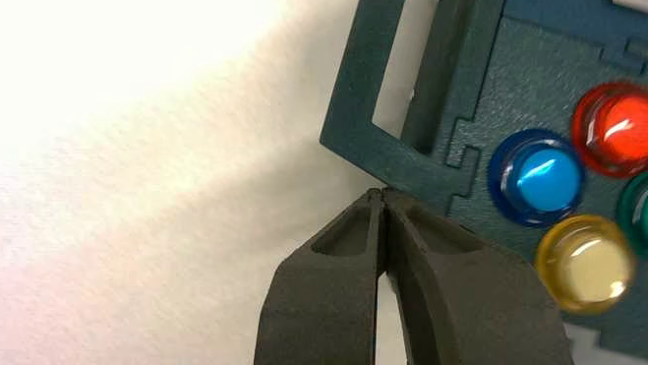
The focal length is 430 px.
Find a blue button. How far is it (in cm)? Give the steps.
Position in the image: (549, 170)
Opposite edges: (548, 149), (548, 211)
Size in pixels = 211 - 149 = 62 px
Physical size: about 2.3 cm
Depth = focal length * physical size / size in pixels = 430 * 2.3 / 62 = 16.0 cm
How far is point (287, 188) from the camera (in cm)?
22.6
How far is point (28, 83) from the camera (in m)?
0.22
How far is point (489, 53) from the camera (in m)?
0.17
